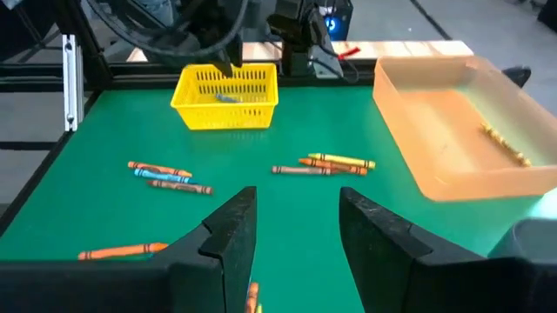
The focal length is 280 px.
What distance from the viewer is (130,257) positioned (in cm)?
30.4

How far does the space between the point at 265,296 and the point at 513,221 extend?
30.5cm

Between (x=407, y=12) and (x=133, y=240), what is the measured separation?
3.41 meters

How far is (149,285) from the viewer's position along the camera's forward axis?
0.03 m

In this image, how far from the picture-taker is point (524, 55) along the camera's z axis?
2315 mm

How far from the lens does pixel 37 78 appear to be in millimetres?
534

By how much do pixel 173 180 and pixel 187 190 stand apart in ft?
0.08

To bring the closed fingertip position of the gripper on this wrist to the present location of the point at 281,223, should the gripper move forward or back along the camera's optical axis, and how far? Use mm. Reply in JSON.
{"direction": "forward", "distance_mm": 226}

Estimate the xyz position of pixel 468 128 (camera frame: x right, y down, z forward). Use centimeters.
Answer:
(30.7, -4.0, 45.0)

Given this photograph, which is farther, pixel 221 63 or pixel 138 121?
pixel 138 121

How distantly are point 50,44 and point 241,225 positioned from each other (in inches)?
122.03

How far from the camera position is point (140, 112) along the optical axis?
0.48 meters

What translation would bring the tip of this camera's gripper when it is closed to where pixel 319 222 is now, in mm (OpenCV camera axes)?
(40, 63, 228)

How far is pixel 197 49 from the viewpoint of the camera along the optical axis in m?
0.29

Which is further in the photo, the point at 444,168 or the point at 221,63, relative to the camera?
the point at 221,63

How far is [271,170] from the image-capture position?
0.39 m

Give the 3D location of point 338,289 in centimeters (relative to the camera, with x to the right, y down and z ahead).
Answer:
(6.1, 13.7, 28.4)

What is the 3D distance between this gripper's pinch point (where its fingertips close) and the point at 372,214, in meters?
0.03

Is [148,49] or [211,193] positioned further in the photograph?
[211,193]

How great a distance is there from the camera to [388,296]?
0.234 feet

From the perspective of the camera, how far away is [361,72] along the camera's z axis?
1.760 feet

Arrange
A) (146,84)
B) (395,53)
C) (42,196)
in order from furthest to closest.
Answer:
(395,53) → (146,84) → (42,196)

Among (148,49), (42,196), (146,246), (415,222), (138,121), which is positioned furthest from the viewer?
(138,121)

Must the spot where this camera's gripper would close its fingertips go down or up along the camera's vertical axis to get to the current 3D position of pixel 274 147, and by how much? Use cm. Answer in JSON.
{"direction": "up", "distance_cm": 2.8}

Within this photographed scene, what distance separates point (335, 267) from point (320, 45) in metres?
0.36

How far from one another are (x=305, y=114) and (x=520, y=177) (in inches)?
11.59

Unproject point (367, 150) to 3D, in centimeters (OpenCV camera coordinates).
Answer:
(13.4, -0.4, 41.8)
